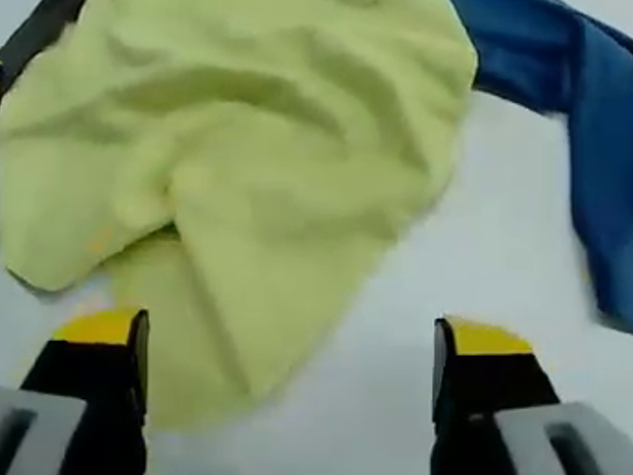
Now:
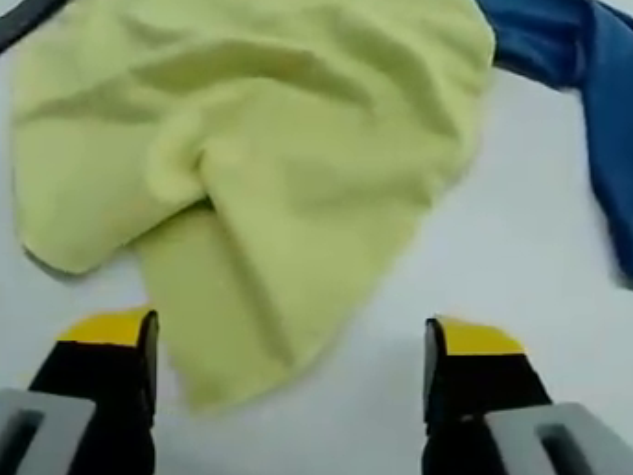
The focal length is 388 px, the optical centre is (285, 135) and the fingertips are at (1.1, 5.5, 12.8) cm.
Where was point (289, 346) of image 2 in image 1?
[246, 378]
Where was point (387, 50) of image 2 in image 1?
[360, 74]
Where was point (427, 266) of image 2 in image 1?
[389, 302]
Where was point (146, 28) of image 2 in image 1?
[126, 47]
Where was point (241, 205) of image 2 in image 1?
[204, 235]
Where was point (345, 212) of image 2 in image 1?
[307, 246]
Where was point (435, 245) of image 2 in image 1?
[401, 280]
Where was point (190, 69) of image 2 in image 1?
[165, 90]
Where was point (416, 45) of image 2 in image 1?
[390, 68]
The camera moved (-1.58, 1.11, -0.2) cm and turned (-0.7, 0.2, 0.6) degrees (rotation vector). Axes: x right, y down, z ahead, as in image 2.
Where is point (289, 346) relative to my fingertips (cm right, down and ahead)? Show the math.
Same point in image 1: (246, 378)
Lens distortion: too large to triangulate
Estimated depth ≈ 12.8 cm
Right of the camera ≈ 0.1 cm
Down from the camera ≈ 7.8 cm
Offset = (right, down, depth) − fingertips = (0.1, 7.8, 12.8) − (1.1, 5.5, 12.8) = (-1.0, 2.3, 0.0) cm
Would closing now pinch that exact spot? no
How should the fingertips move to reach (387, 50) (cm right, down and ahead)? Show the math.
Same point in image 1: (360, 74)
Lens distortion: small
With the camera's turn undone = (360, 74) rotated by (0.7, -0.2, -0.6) degrees = (358, 68)
Shift in x = 358 − 387 = -29 px
Pixels from centre = 358 − 285 = 73 px
Depth = (focal length × move right − pixels from centre × move ahead) / shift = (388 × (-1.58) − 73 × (-0.2)) / (-29) = (-613.04 − (-14.6)) / (-29) = -598.44 / (-29) = 20.6 cm
Right of the camera ≈ 5.6 cm
Down from the camera ≈ -4.7 cm
Offset = (right, down, depth) − fingertips = (5.6, -4.7, 20.6) − (1.1, 5.5, 12.8) = (4.5, -10.2, 7.8) cm
Would closing now pinch that exact spot? no
